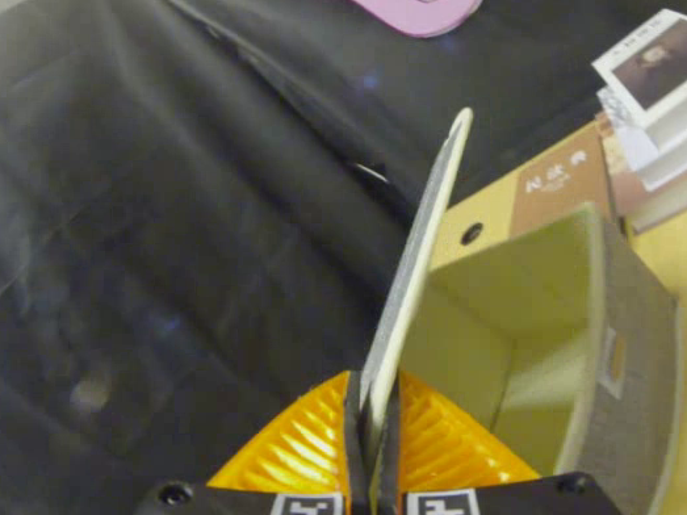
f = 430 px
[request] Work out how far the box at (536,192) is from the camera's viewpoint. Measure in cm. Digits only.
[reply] 61.3
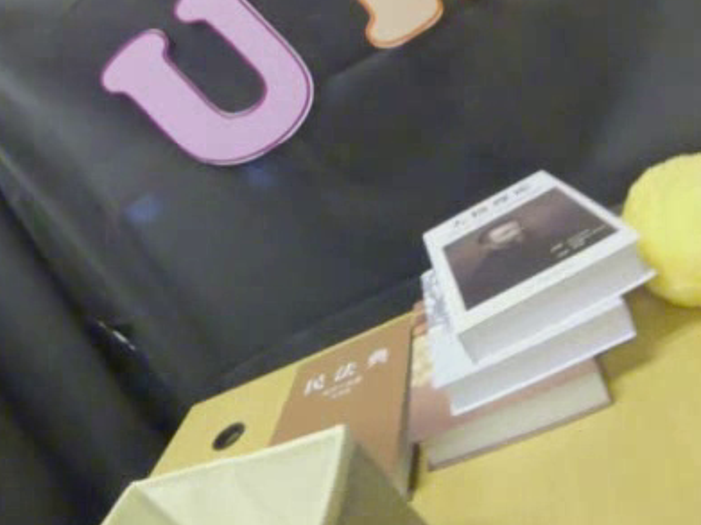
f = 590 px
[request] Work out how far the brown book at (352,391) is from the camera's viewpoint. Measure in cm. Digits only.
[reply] 63.2
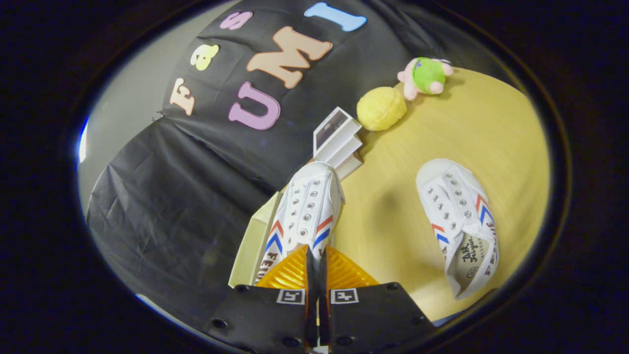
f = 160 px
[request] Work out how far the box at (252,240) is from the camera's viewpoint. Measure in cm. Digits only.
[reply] 43.1
